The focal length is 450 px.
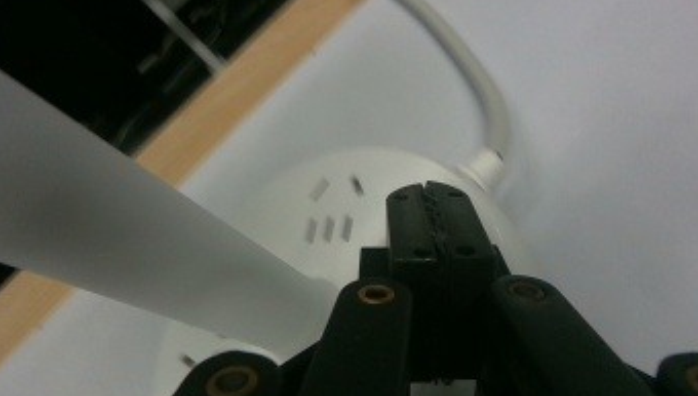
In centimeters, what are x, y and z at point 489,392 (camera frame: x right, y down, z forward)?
(2.3, 3.2, 7.0)

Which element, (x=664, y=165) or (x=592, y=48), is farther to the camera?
(x=592, y=48)

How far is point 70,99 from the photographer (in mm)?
1479

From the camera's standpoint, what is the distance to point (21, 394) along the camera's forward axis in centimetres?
22.3

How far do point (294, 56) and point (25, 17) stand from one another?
142.1cm

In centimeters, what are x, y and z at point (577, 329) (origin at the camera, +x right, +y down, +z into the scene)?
(3.1, 1.8, 5.8)

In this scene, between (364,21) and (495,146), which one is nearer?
(495,146)

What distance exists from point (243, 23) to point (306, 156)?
1.718 m

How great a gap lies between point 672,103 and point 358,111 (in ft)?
0.393

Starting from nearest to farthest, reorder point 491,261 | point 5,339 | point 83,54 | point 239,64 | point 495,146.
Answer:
1. point 491,261
2. point 495,146
3. point 5,339
4. point 239,64
5. point 83,54

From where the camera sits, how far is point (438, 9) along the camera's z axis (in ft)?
0.685

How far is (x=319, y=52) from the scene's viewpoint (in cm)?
24.0

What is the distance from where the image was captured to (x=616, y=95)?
5.61 inches

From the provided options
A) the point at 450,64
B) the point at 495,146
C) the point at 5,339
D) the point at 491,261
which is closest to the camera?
the point at 491,261

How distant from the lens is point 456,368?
0.253ft

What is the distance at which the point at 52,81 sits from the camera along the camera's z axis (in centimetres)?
142.8

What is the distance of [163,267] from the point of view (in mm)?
81

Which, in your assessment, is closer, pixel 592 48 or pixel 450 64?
pixel 592 48

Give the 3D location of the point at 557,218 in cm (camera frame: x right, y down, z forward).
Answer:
(6.4, 0.6, 13.3)

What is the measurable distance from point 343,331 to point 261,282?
0.134 feet

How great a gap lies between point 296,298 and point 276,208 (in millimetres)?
50

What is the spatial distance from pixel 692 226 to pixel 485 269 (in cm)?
8.1

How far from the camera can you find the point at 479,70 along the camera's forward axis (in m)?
0.174
